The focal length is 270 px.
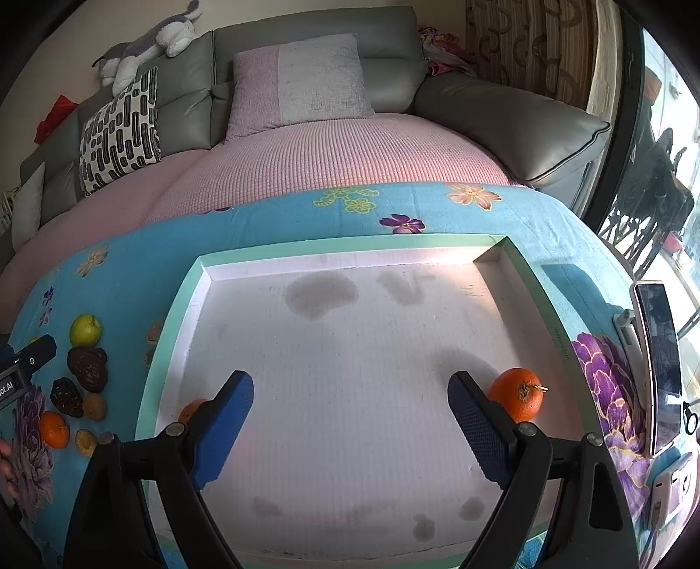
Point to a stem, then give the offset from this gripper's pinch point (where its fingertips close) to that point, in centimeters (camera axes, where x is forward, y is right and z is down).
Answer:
(526,387), offset (-0.5, 10.1, 1.3)

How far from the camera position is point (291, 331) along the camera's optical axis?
196mm

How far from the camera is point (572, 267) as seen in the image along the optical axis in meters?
0.222

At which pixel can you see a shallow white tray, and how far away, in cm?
(175,306), 18.2 cm

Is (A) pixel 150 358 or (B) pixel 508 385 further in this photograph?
(A) pixel 150 358

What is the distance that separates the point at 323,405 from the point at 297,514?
0.072 meters

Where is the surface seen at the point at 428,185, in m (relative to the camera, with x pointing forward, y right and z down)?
(0.334, 0.109, -0.159)

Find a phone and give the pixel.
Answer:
(660, 363)

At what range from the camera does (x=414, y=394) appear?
160 millimetres

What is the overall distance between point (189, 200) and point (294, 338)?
0.367 meters

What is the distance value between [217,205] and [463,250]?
0.357m

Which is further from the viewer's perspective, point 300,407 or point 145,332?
point 145,332

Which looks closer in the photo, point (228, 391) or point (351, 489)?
point (228, 391)

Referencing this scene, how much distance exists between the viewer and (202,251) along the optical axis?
271mm

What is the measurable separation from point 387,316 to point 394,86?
2.823 ft

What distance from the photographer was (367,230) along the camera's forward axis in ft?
0.888

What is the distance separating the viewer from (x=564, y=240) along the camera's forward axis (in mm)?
253

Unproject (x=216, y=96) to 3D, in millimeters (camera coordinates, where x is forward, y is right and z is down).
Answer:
(646, -460, -714)

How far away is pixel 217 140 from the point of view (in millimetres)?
735

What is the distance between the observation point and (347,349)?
185 millimetres
